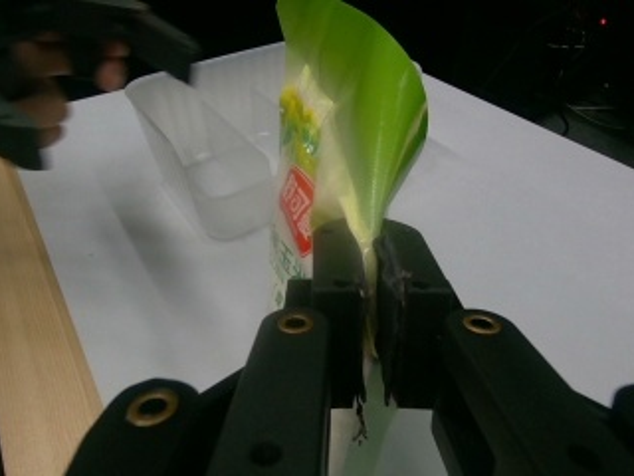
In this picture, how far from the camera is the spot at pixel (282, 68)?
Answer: It's roughly 43.9cm from the lens.
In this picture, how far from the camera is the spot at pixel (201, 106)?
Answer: It's roughly 41.1cm from the lens.
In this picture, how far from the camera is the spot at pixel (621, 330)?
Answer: It's roughly 28.8cm from the lens.
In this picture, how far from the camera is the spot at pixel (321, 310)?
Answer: It's roughly 7.8cm from the lens.
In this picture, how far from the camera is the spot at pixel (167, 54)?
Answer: It's roughly 23.5cm from the lens.
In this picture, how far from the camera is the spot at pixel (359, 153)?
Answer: It's roughly 10.9cm from the lens.
